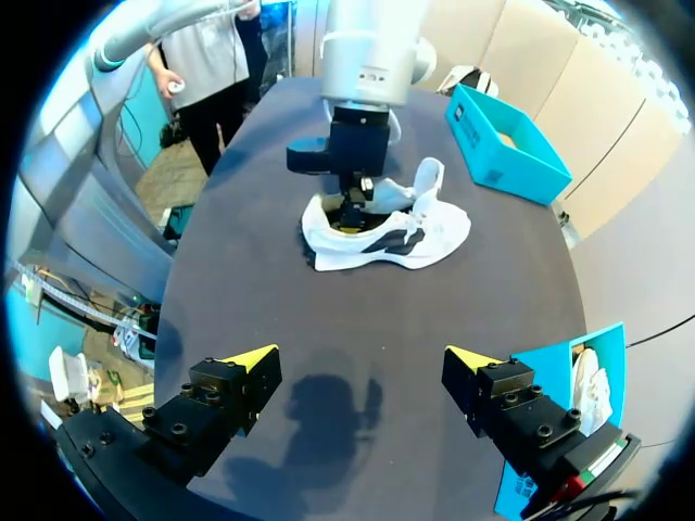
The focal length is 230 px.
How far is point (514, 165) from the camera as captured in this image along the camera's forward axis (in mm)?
419

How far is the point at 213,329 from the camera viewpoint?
29.9 cm

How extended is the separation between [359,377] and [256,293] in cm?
20.4

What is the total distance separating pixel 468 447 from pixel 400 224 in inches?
15.12

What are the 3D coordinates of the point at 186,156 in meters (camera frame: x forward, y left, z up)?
(1.462, 1.635, 1.021)

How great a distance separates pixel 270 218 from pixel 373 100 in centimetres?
29.1

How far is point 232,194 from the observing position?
1.330ft

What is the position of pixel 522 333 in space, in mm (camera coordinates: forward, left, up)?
(355, -314, -131)

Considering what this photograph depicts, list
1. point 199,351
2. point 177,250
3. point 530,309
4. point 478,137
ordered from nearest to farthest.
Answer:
point 199,351, point 177,250, point 530,309, point 478,137

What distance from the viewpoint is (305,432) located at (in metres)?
0.259

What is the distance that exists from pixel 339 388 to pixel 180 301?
0.309 meters

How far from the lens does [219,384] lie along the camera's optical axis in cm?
6.3

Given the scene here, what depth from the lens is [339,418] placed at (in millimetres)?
274

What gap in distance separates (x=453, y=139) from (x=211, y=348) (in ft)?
2.558

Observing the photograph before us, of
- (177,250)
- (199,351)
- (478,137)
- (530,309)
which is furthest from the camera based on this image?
(478,137)

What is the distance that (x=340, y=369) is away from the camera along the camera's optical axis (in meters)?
0.305

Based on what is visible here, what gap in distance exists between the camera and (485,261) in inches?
16.05

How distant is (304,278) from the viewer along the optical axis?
35.4 cm

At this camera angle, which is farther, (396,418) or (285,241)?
(285,241)

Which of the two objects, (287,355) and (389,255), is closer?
(287,355)

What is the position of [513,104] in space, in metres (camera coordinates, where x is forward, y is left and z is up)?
(1.400, -1.430, 1.543)

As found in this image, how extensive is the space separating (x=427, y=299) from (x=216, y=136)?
1288 millimetres
